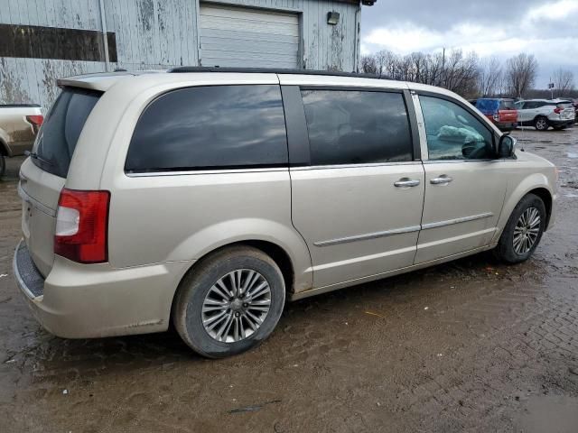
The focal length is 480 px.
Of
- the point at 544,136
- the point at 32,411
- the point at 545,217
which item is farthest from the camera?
the point at 544,136

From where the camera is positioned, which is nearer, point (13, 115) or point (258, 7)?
point (13, 115)

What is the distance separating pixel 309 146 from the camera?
3.17m

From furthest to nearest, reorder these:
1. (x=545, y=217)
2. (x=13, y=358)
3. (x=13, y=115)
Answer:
(x=13, y=115) → (x=545, y=217) → (x=13, y=358)

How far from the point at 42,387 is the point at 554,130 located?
92.9 feet

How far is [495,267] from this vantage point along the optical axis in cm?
476

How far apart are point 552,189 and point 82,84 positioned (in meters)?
4.40

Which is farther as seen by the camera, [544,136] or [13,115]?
[544,136]

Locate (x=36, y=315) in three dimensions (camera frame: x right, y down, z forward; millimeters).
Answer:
(-1436, 563, 2715)

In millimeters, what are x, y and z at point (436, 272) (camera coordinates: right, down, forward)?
(1431, 547, 4625)

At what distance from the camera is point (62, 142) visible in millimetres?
2826

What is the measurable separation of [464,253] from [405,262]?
2.64ft

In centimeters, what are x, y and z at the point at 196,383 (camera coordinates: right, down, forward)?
(-55, 99, 282)

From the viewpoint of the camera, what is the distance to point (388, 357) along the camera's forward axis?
3.11 meters

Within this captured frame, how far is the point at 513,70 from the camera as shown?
74000 mm

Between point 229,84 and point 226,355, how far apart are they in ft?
5.64

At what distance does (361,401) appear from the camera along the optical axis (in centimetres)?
267

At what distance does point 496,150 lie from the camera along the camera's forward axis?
4.29 meters

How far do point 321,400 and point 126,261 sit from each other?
132cm

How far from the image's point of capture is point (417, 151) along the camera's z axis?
12.2 ft

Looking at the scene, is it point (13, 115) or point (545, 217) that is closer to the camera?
point (545, 217)

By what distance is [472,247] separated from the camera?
14.2ft

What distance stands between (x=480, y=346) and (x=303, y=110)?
6.59 ft
